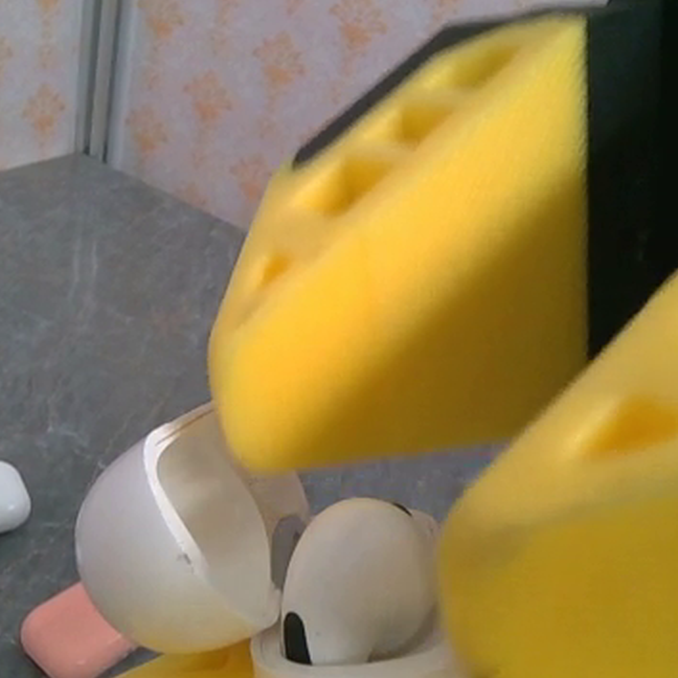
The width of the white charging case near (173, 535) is 2.0 centimetres.
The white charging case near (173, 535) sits 6.2 centimetres from the camera.
